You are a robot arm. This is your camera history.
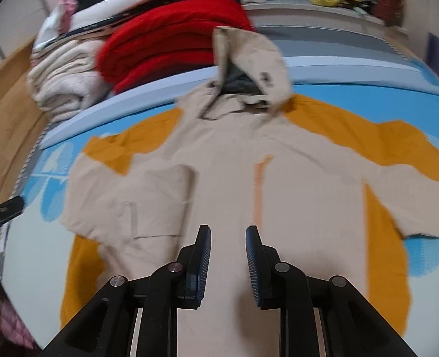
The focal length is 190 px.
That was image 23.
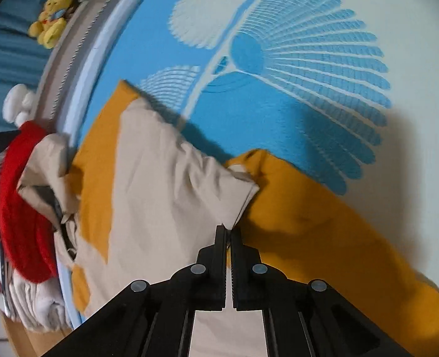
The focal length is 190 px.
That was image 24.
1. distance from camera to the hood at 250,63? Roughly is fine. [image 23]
42 cm
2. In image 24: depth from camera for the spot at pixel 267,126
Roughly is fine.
13 cm
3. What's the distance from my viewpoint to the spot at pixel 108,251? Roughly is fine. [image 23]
28 cm
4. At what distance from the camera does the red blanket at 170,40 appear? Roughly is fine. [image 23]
46 cm
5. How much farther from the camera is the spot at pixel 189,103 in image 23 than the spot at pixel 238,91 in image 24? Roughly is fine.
24 cm
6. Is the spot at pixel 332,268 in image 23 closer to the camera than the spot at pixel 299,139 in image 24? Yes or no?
no
